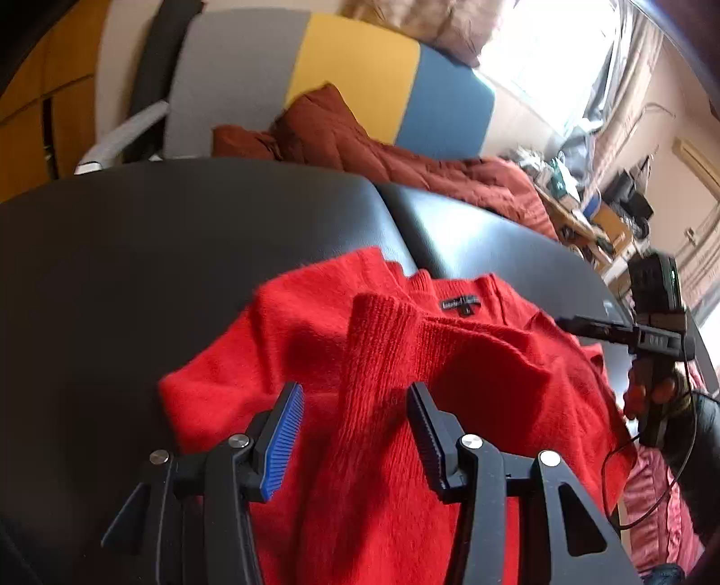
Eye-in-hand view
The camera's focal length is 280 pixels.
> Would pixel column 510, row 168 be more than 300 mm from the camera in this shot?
Yes
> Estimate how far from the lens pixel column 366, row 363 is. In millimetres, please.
120
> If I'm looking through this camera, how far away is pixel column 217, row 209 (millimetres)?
246
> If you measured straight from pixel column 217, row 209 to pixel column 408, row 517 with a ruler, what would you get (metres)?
0.304
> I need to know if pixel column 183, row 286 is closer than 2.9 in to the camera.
No
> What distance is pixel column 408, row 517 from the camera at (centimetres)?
11.4
